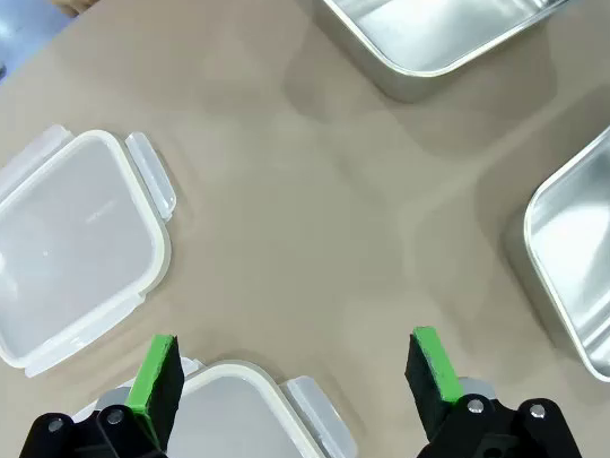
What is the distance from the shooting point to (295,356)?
9.73 inches

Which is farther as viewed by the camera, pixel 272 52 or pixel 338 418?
pixel 272 52

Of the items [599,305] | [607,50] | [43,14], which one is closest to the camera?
[599,305]

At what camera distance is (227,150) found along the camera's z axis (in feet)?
0.872

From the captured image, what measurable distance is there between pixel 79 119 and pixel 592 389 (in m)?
0.435

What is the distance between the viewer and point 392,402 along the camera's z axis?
23.9 centimetres

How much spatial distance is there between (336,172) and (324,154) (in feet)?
0.046

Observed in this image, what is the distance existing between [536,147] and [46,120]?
37.6cm

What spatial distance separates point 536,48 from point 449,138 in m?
0.113

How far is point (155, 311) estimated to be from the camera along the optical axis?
0.844 feet

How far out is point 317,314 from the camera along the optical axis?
24.9 centimetres

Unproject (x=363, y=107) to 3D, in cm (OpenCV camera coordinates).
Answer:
(3.9, -8.0, 26.2)

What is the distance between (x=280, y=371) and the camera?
247 mm

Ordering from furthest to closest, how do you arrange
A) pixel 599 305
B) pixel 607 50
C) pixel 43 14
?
pixel 43 14, pixel 607 50, pixel 599 305

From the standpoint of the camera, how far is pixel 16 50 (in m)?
1.360

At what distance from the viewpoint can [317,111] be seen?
264mm

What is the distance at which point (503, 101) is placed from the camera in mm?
255

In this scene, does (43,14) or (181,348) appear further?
(43,14)

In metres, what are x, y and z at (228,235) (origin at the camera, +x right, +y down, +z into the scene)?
(-0.049, 0.004, 0.259)

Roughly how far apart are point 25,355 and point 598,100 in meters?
0.485

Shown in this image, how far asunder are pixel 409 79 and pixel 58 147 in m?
0.256

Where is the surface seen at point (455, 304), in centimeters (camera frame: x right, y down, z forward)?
(9.5, 4.7, 24.3)
